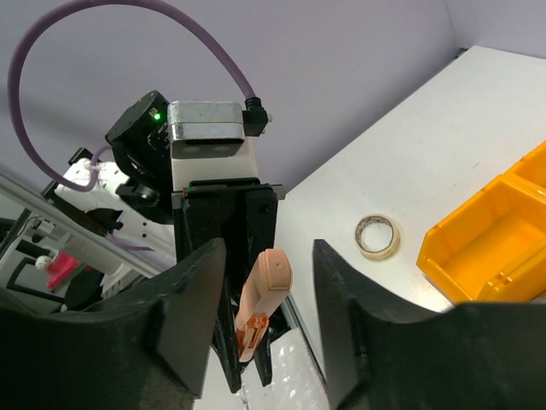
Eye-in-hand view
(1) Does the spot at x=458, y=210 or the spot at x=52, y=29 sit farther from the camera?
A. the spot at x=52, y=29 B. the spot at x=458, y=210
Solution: A. the spot at x=52, y=29
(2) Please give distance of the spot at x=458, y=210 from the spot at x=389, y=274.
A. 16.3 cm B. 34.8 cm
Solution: A. 16.3 cm
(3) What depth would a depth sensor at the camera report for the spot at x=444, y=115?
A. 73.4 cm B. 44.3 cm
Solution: A. 73.4 cm
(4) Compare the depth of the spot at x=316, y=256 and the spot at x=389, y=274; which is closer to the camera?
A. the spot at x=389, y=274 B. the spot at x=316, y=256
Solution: B. the spot at x=316, y=256
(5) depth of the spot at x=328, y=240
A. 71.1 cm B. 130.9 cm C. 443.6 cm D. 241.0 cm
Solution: A. 71.1 cm
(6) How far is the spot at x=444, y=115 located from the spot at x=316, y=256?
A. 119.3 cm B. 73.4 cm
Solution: B. 73.4 cm
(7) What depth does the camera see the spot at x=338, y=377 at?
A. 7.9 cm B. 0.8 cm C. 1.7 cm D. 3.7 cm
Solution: A. 7.9 cm
